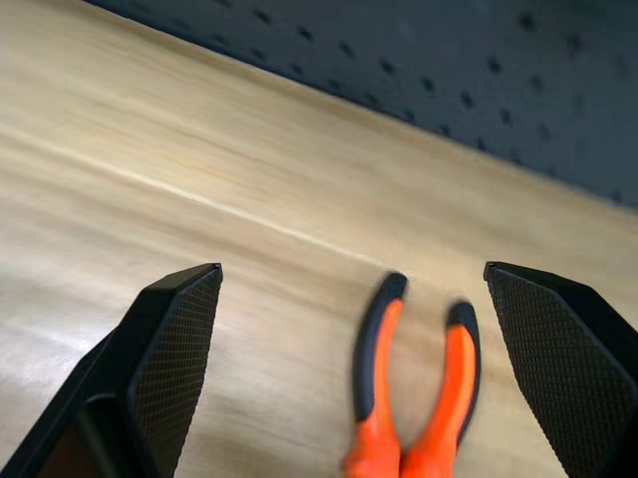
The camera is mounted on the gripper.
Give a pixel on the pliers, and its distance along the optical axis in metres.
(455, 389), 0.17 m
